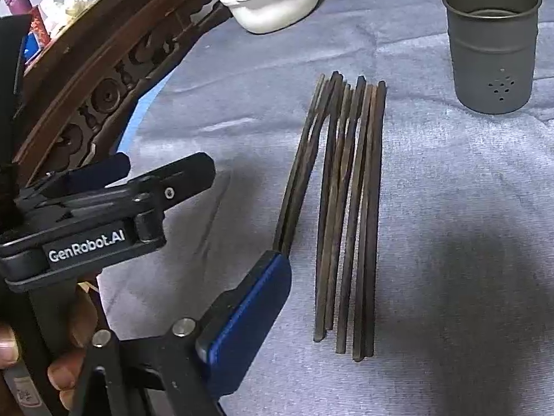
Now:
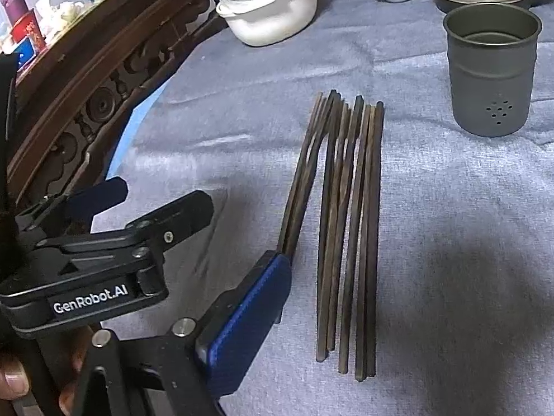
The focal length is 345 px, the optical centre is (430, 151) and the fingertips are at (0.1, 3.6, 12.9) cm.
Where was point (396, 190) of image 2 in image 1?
[397, 168]
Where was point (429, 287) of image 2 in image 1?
[431, 265]
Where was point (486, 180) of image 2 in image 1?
[489, 156]
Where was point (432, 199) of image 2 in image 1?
[434, 176]
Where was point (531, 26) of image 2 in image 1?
[533, 1]
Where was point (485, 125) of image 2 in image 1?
[488, 101]
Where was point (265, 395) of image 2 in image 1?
[263, 376]
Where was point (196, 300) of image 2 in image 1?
[197, 281]
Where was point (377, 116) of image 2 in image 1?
[378, 95]
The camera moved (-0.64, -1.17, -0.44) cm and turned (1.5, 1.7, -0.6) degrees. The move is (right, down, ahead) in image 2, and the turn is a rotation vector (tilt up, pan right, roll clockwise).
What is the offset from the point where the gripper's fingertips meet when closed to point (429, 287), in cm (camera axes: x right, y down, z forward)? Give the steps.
Same point in image 1: (431, 265)
Lens distortion: too large to triangulate
Depth by eye ≈ 22.7 cm
Right of the camera ≈ -0.1 cm
Down from the camera ≈ 9.4 cm
Offset = (right, down, depth) − fingertips = (-0.1, 9.4, 22.7) − (0.1, 3.6, 12.9) = (-0.2, 5.8, 9.8) cm
If I closed now, would that point be between the fingertips? no
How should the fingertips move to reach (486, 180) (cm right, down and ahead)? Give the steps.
Same point in image 1: (489, 156)
Lens distortion: small
Corrected for the turn = (489, 156) rotated by (-1.5, -1.7, 0.6) degrees = (478, 166)
Disparity in y = 166 − 180 = -14 px
Pixels from centre = 166 − 151 = 15 px
Depth = (focal length × move down − pixels from centre × move ahead) ÷ disparity = (345 × (-1.17) − 15 × (-0.44)) ÷ (-14) = (-403.65 − (-6.6)) ÷ (-14) = -397.05 ÷ (-14) = 28.4 cm
Right of the camera = (x − centre x) × depth ÷ focal length = (486 − 430) × 28.4 ÷ 345 = 4.6 cm
Down from the camera = (y − centre y) × depth ÷ focal length = (180 − 151) × 28.4 ÷ 345 = 2.4 cm
Offset = (right, down, depth) − fingertips = (4.6, 2.4, 28.4) − (0.1, 3.6, 12.9) = (4.5, -1.2, 15.5) cm
If I closed now, would that point be between the fingertips? no
